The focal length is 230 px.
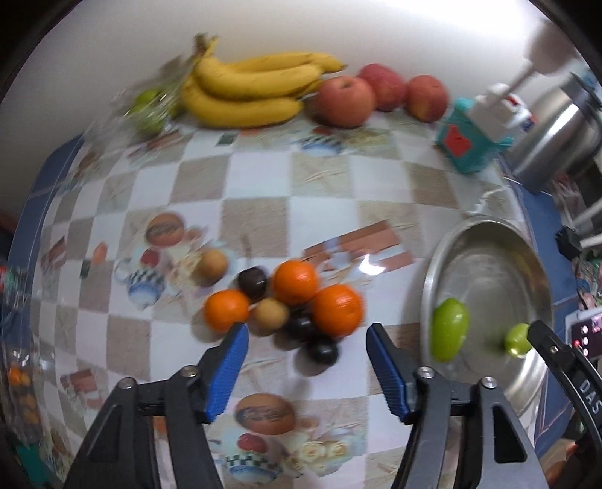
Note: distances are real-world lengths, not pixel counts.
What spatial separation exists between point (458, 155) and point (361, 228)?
0.19 meters

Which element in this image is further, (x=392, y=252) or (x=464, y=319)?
(x=392, y=252)

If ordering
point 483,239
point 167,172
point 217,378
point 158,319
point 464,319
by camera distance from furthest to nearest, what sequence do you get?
1. point 167,172
2. point 483,239
3. point 158,319
4. point 464,319
5. point 217,378

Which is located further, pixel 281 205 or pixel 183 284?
pixel 281 205

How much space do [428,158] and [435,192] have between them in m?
0.06

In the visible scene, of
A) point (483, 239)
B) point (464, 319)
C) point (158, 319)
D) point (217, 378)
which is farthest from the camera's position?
point (483, 239)

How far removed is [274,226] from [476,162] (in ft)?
0.89

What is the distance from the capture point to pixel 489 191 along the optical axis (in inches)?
9.62

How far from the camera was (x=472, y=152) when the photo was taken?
209 mm

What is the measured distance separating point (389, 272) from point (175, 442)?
0.20 m

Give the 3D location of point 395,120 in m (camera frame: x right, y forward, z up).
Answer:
(0.132, 0.271, 0.210)

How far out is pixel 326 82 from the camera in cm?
21.5

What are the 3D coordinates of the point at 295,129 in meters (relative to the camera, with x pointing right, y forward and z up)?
(-0.012, 0.251, 0.168)

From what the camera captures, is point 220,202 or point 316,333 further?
point 220,202

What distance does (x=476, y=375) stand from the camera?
0.571 ft

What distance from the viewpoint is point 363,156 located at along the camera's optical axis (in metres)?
0.24

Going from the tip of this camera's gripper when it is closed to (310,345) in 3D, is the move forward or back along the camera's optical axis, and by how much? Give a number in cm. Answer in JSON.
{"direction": "forward", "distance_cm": 3.6}

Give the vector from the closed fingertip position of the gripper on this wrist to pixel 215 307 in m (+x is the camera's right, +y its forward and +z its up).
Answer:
(-0.065, 0.027, 0.004)

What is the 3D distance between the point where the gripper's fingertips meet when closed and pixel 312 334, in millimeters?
44

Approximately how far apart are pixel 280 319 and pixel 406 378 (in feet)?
0.38

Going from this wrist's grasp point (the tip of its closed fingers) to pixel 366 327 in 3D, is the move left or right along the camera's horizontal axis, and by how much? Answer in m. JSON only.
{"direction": "right", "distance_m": 0.053}

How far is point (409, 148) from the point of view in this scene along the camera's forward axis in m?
0.25

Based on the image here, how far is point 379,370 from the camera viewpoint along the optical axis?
9.2 cm

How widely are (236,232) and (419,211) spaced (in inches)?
7.48

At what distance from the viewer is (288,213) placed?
0.21 meters

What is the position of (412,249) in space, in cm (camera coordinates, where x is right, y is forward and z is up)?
(10.5, 21.0, 1.5)

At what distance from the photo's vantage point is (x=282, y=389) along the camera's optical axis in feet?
0.56
